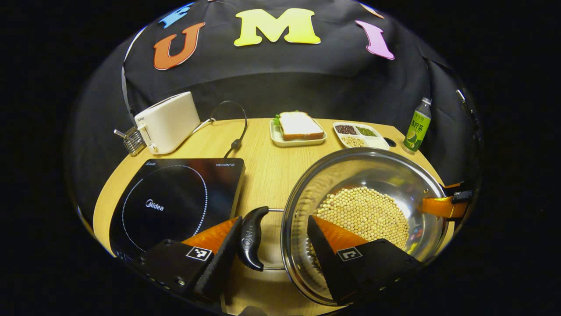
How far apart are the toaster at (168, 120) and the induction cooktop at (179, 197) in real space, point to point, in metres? 0.277 m.
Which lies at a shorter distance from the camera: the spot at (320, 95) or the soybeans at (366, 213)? The soybeans at (366, 213).
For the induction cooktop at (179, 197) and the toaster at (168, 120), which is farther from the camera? The toaster.
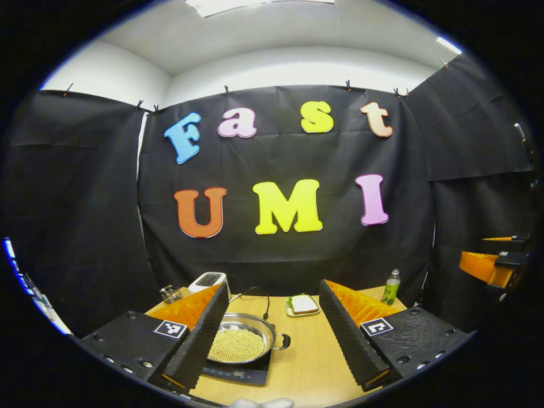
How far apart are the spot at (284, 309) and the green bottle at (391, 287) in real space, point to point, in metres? 0.460 m.
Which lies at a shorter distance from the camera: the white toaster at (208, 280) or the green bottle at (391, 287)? The green bottle.
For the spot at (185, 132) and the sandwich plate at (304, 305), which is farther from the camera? The spot at (185, 132).
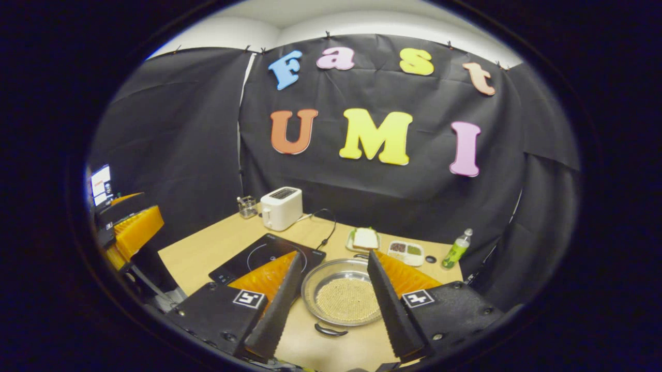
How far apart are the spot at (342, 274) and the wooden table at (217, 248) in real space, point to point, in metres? 0.500 m.
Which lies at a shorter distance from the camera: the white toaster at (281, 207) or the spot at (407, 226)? The white toaster at (281, 207).
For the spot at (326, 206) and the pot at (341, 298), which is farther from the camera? The spot at (326, 206).
